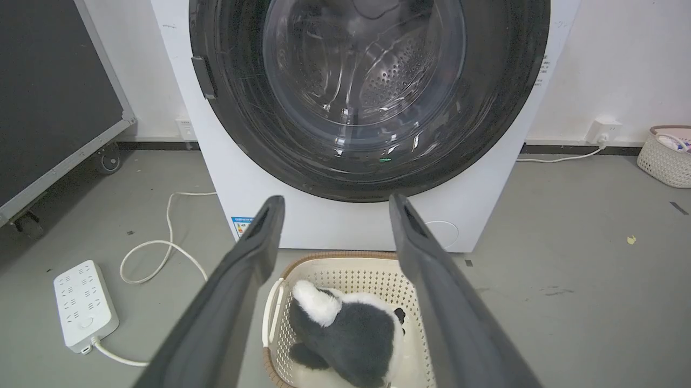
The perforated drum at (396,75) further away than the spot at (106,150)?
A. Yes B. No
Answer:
B
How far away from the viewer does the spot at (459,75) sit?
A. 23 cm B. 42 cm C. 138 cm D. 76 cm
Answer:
B
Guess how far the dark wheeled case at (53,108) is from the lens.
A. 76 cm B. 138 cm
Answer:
A
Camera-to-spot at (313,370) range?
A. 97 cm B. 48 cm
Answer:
B
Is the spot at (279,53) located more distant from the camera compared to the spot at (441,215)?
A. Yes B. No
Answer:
B
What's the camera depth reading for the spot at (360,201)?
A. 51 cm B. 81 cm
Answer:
A
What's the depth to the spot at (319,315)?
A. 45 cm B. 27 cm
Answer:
A
